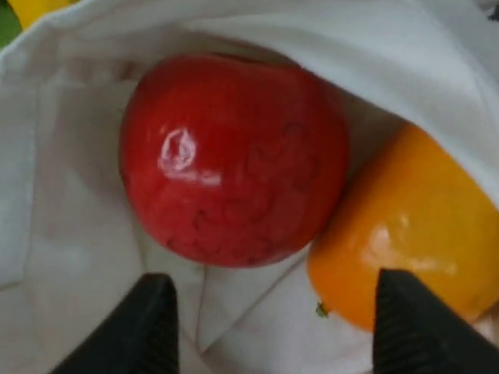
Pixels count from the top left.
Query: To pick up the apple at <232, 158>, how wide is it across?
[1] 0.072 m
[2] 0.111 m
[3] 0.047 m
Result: 1
